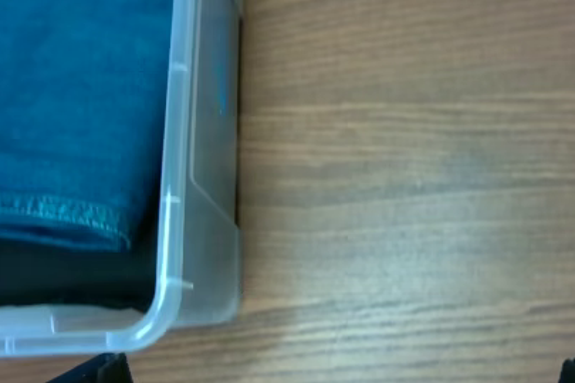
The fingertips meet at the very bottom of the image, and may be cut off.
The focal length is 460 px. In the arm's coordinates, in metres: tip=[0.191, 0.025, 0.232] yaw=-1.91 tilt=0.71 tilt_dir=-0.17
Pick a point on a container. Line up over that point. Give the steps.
Container: at (37, 331)
Spot straight below the gripper: (393, 349)
Offset right in the image ≈ -0.180 m
Offset up in the image ≈ 0.010 m
Image right, in the arm's axes = (cos(yaw), sin(yaw)) = (cos(-1.91), sin(-1.91)) = (-0.333, -0.943)
Image up, in the arm's axes = (-sin(yaw), cos(yaw)) = (0.943, -0.333)
Move = offset right × image right + offset up × image up = -0.180 × (-0.333, -0.943) + 0.010 × (0.943, -0.333) = (0.069, 0.166) m
New position = tip + move = (0.191, 0.025) + (0.069, 0.166) = (0.260, 0.191) m
Length of the move = √(0.069² + 0.166²) = 0.180 m
Lined up before the move (within 0.02 m)? 0.180 ≥ 0.02, so no
